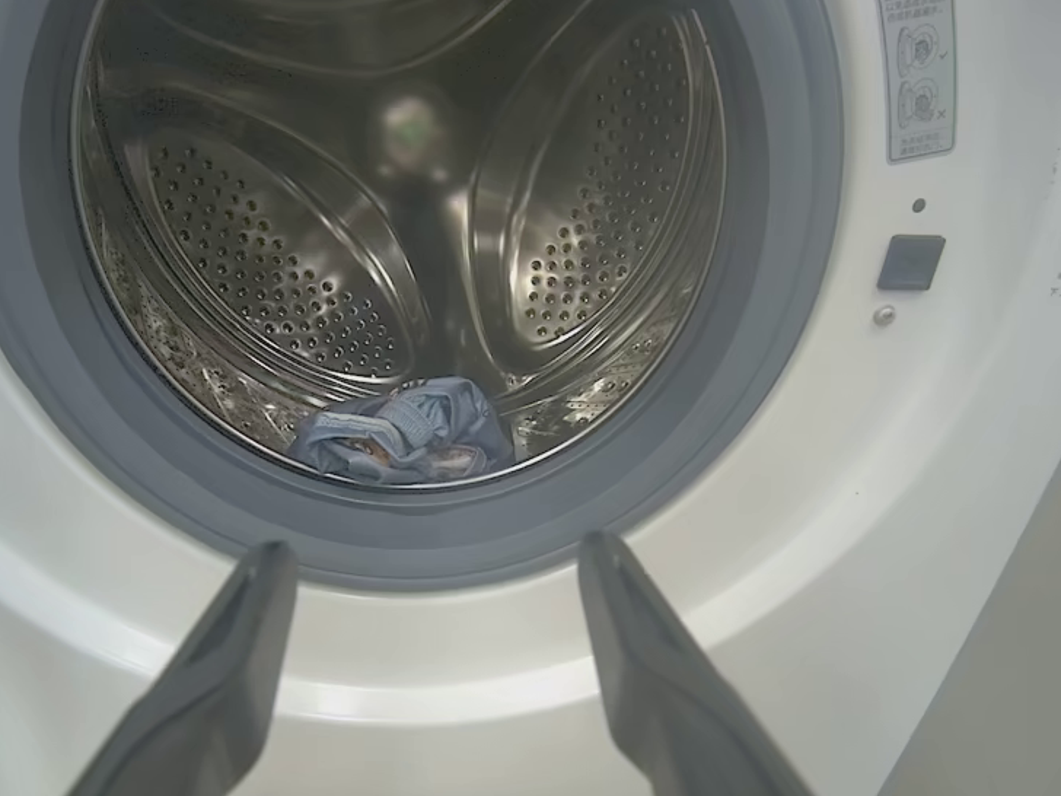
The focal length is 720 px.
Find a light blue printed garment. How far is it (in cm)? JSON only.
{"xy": [408, 436], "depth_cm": 40.5}
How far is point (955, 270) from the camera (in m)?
0.274
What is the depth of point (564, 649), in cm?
37.7
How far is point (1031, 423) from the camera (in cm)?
29.5
